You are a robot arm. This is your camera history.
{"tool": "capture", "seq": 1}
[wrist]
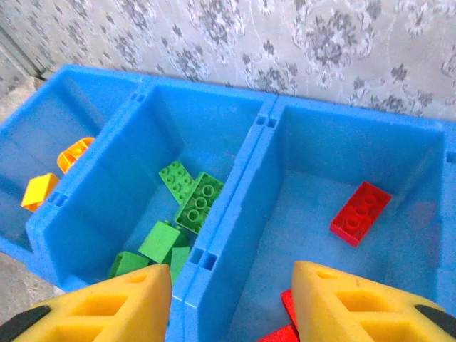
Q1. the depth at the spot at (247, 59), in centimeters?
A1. 29.5

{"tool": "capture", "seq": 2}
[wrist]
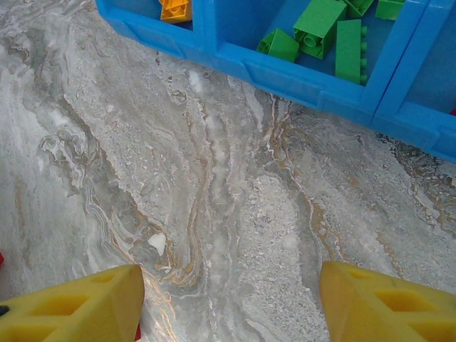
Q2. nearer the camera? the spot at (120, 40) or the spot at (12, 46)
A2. spot at (120, 40)

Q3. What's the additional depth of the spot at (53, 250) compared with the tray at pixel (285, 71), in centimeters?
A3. 8.9

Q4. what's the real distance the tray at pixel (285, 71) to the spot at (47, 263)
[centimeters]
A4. 31.8

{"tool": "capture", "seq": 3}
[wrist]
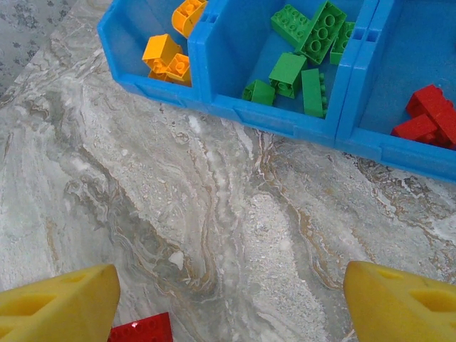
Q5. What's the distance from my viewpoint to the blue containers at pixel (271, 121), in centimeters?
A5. 29.8

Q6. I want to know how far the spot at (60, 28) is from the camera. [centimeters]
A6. 57.1

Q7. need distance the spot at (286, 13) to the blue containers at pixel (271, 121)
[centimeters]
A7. 17.6

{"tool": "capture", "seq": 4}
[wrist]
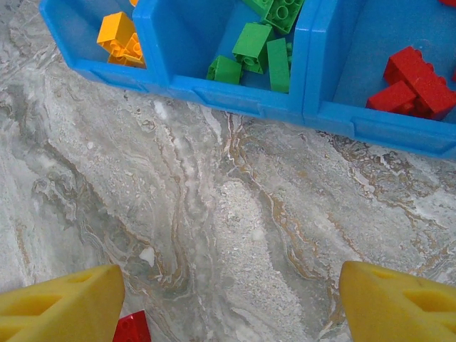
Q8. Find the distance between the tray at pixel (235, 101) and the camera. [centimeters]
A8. 26.9

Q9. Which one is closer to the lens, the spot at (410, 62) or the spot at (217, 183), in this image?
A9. spot at (410, 62)

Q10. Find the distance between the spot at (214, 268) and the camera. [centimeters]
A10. 28.1

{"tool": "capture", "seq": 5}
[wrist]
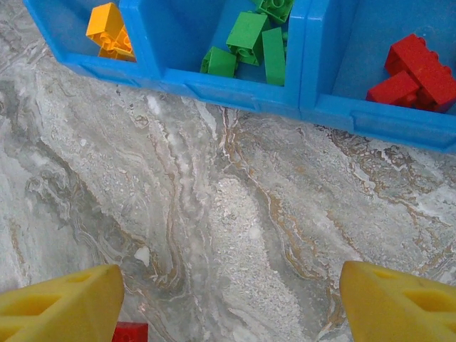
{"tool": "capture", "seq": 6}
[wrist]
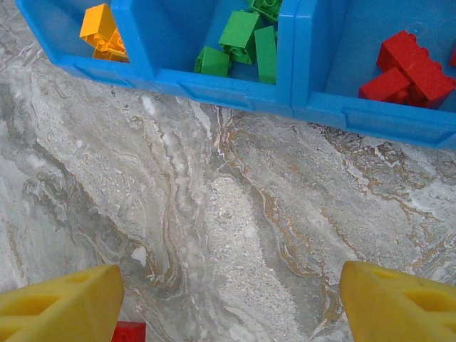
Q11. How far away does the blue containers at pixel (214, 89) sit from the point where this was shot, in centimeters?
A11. 25.4

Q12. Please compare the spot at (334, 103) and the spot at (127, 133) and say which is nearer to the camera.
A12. spot at (334, 103)

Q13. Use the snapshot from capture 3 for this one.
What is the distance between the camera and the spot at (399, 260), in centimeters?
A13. 26.0

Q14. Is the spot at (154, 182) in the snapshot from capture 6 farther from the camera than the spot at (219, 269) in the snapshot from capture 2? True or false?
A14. true

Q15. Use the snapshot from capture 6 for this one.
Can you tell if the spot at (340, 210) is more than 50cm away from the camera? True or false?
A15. false

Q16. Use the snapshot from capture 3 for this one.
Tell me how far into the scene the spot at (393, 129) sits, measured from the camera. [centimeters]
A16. 26.7

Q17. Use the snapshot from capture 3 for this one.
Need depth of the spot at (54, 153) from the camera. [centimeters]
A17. 45.3

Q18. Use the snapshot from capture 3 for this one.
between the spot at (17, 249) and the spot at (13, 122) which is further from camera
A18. spot at (13, 122)

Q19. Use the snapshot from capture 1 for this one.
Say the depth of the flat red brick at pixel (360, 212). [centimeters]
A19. 28.5

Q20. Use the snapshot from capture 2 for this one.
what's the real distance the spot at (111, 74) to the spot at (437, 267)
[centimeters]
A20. 39.4

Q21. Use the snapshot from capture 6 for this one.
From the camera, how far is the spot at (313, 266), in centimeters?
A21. 24.2

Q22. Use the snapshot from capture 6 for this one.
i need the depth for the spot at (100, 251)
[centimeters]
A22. 32.2

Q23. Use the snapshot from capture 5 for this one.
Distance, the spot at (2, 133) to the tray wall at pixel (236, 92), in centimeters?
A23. 41.3

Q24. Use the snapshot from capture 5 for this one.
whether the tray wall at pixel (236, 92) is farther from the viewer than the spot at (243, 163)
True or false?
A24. false

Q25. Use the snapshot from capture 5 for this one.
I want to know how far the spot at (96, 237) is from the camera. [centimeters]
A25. 32.9

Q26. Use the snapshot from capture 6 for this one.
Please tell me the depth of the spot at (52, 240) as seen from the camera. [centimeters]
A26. 35.2

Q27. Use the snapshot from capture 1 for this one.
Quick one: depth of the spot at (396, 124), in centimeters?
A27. 23.0

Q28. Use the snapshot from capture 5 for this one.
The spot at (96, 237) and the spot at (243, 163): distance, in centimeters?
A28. 19.8

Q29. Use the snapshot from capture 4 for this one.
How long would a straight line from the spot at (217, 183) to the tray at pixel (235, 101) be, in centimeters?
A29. 9.0

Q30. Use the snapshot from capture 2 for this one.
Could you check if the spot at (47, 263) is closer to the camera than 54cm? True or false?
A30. true

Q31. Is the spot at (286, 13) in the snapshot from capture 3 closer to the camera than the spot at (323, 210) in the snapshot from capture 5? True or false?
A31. false

